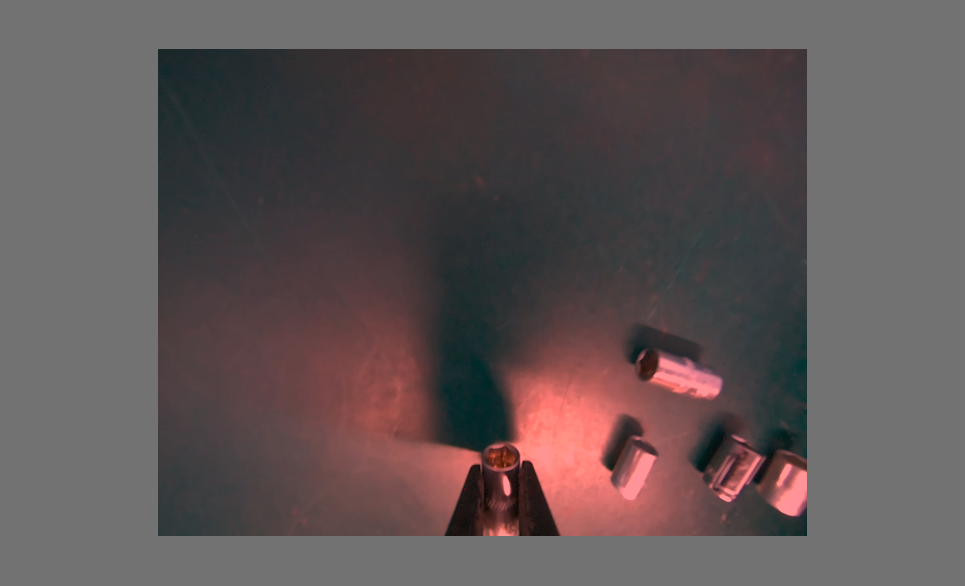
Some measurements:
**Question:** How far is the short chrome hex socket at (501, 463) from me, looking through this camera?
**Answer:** 8.9 centimetres.

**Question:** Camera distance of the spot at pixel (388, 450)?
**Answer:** 10.3 centimetres.

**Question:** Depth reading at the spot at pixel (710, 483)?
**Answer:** 9.8 centimetres.

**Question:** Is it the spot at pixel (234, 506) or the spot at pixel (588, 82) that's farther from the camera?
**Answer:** The spot at pixel (234, 506).

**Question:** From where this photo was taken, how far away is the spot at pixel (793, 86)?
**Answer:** 7.5 centimetres.

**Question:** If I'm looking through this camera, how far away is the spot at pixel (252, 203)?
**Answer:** 8.4 centimetres.

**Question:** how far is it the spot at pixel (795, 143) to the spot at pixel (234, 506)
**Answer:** 22.8 centimetres.

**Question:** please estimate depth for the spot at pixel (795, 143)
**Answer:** 7.8 centimetres.

